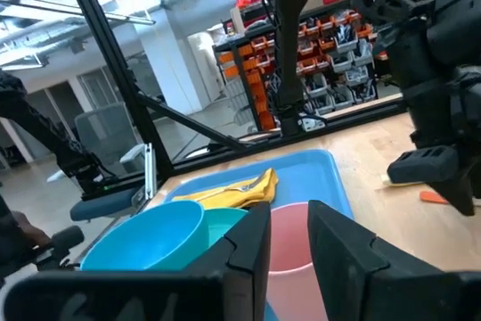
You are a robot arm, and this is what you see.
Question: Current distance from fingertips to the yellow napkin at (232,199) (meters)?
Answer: About 0.375 meters from the yellow napkin at (232,199).

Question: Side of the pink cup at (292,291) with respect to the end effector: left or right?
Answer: Hmm, right.

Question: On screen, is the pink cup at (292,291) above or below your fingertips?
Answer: The pink cup at (292,291) appears below the fingertips in the photo.

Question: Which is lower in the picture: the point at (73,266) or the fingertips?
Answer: The point at (73,266) is lower in the picture.

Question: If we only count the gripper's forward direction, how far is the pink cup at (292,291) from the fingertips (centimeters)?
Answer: About 4.9 centimeters.

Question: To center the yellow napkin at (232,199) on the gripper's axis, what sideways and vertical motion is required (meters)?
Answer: Go 0.057 meters to the left and 0.170 meters down.

